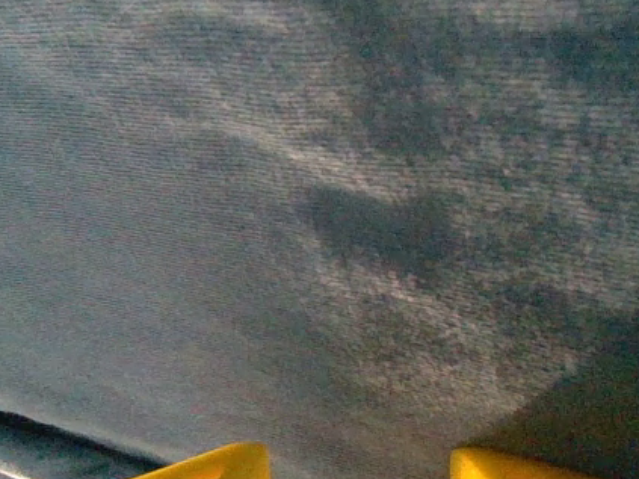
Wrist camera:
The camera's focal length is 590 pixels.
| more remote of point [564, 469] and point [219, 304] | point [219, 304] |
| point [165, 268] depth value (inches) | 4 |
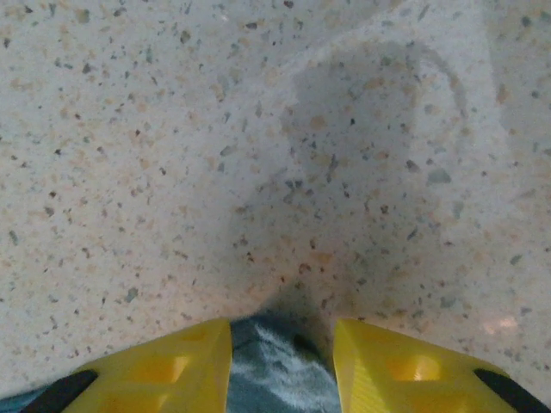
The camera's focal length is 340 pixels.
| more remote of point [213, 322] and point [58, 235] | point [58, 235] |
| point [115, 332] depth value (inches) | 5 |
